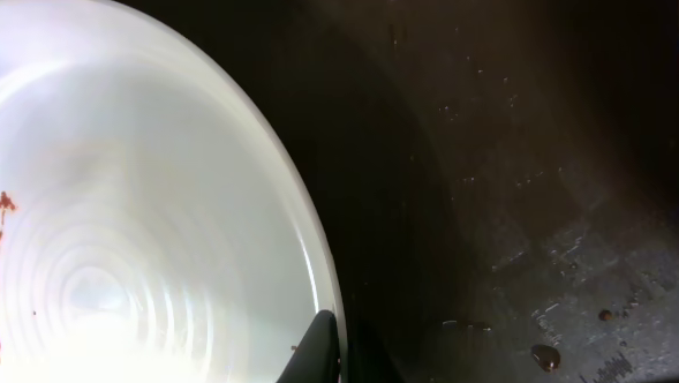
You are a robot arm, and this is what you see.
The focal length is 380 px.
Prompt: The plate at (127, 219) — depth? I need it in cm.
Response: about 13.0 cm

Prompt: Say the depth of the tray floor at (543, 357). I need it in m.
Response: about 0.093 m

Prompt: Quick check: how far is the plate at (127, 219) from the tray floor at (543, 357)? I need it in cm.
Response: about 13.4 cm

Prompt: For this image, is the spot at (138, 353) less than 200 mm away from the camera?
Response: yes

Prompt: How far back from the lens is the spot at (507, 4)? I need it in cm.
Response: about 9.1 cm

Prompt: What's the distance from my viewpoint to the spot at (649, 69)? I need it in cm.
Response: about 8.4 cm

